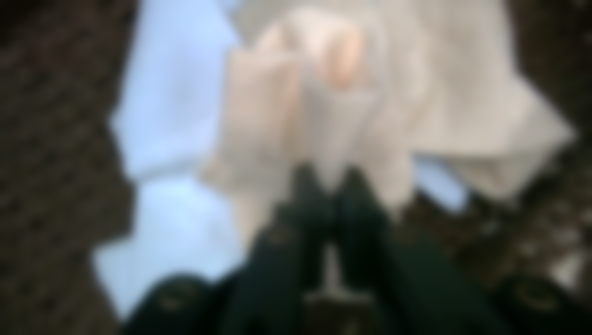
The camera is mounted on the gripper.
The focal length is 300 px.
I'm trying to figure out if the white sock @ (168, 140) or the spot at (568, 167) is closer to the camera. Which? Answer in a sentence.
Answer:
Between the white sock @ (168, 140) and the spot at (568, 167), the one closer to the camera is the white sock @ (168, 140).
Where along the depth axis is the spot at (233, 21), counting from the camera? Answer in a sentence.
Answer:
Looking through the camera, the spot at (233, 21) is about 12.8 centimetres away.
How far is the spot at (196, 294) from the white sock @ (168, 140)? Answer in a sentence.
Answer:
In the real scene, the spot at (196, 294) and the white sock @ (168, 140) are separated by 8.9 centimetres, point to point.
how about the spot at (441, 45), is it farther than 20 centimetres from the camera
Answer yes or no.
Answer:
No
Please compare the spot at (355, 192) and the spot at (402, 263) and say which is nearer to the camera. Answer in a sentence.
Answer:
Looking at the spot at (355, 192) and the spot at (402, 263), the camera sits closer to the spot at (402, 263).
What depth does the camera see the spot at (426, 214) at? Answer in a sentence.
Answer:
Along the camera's viewing axis, the spot at (426, 214) is 17.0 centimetres out.
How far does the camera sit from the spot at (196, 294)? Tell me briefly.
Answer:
The depth of the spot at (196, 294) is 5.6 centimetres.
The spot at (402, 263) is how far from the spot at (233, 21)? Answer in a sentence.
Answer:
The direct distance between the spot at (233, 21) and the spot at (402, 263) works out to 11.5 centimetres.
